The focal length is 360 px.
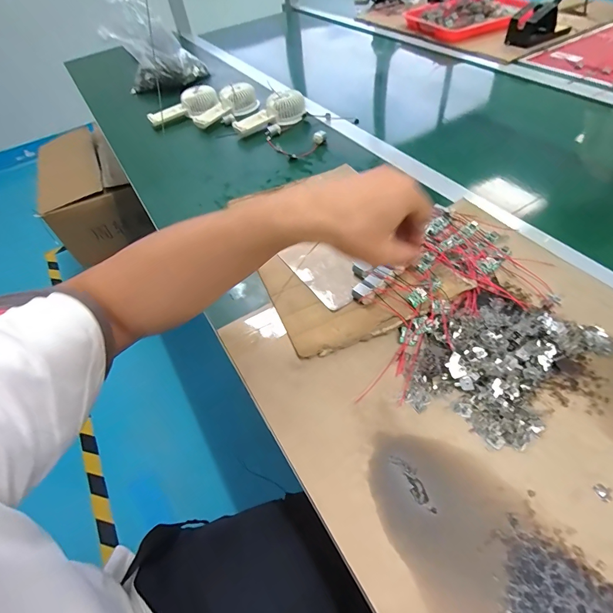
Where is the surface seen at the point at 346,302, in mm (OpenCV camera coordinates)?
(49, -5, 440)

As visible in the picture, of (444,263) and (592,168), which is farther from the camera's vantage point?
(592,168)

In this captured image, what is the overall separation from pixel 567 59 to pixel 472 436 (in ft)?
3.22

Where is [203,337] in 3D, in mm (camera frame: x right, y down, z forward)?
(-303, 91, 1051)

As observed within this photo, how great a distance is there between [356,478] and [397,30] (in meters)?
1.29

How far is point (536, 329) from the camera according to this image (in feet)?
1.19

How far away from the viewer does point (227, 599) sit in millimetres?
375

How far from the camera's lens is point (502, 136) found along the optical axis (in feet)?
4.50

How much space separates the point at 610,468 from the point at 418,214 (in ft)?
0.89

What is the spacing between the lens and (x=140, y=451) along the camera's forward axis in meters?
1.08

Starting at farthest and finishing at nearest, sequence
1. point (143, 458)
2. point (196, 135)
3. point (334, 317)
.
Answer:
1. point (143, 458)
2. point (196, 135)
3. point (334, 317)

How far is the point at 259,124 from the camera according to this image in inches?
29.40

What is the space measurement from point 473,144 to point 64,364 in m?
1.57

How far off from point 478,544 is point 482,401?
119 mm

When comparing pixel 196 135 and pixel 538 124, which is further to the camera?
pixel 538 124

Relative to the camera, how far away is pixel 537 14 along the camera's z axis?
0.87m

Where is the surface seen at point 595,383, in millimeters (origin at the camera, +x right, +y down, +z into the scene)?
(280, 75, 348)

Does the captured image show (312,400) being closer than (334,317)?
Yes

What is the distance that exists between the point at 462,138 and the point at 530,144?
0.24m

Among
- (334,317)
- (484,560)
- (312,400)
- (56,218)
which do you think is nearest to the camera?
(484,560)

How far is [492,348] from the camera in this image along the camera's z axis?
353 mm

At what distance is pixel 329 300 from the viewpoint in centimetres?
44.0

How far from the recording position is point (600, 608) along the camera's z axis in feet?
0.82
